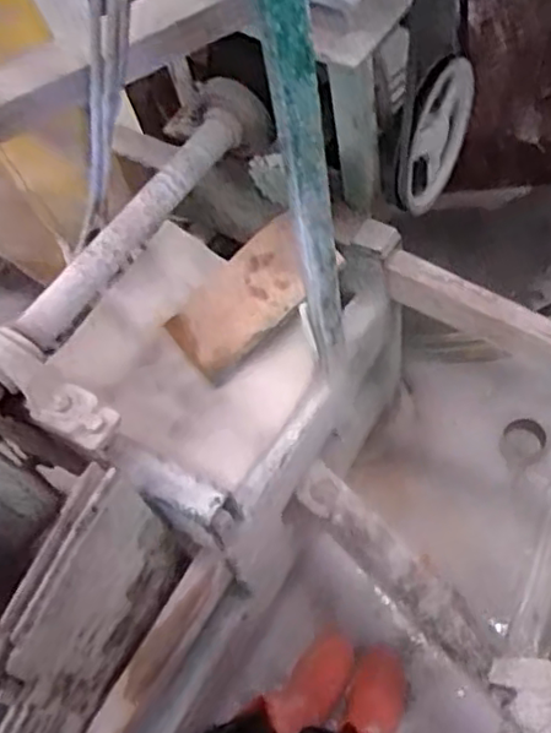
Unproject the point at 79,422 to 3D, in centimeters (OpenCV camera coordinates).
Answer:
(-19.4, 6.1, 79.6)

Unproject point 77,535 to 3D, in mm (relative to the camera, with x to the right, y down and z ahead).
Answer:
(-180, 163, 728)

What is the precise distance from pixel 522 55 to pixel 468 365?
608mm

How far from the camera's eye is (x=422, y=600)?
899 mm

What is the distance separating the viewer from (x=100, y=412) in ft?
2.62

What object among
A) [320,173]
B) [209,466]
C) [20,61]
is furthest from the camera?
[209,466]

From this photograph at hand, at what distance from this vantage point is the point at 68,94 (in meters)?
0.83

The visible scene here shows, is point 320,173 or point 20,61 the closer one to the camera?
point 320,173

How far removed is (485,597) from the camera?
1211 mm

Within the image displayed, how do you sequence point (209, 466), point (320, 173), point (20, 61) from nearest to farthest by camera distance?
1. point (320, 173)
2. point (20, 61)
3. point (209, 466)

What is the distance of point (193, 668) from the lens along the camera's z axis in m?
1.04

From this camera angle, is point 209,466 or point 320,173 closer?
point 320,173

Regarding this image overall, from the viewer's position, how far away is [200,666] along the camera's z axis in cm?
105.2

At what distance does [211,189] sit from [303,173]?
1.424ft

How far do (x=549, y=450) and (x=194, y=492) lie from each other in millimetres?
764

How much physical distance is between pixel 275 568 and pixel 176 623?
8.47 inches

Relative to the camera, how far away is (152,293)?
3.542ft

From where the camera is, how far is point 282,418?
0.97 m

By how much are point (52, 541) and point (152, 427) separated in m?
0.29

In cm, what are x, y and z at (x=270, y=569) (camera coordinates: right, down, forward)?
(-0.1, 30.0, 106.4)

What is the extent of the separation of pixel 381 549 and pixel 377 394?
1.169 feet

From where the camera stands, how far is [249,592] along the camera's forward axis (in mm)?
1037

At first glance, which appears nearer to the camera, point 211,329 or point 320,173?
point 320,173
